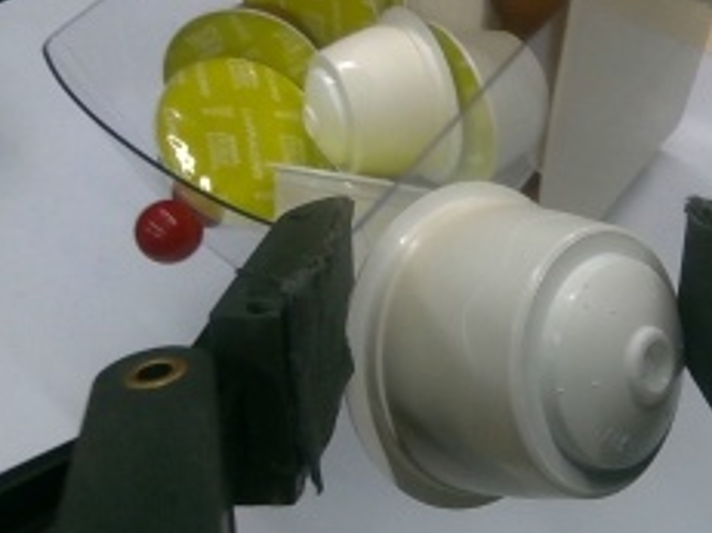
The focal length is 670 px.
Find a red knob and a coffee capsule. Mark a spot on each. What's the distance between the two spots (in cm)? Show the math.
Red knob: pixel (167, 232), depth ≈ 17.4 cm
Coffee capsule: pixel (513, 346), depth ≈ 7.5 cm
Gap in the image plane ≈ 8.2 cm
Depth gap = 17.4 - 7.5 = 9.9 cm
Straight-line distance = √(gap in the image plane² + depth gap²) = √(8.2² + 9.9²) = 12.9 cm
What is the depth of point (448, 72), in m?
0.187
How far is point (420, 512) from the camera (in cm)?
24.4
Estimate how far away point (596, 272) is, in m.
0.081
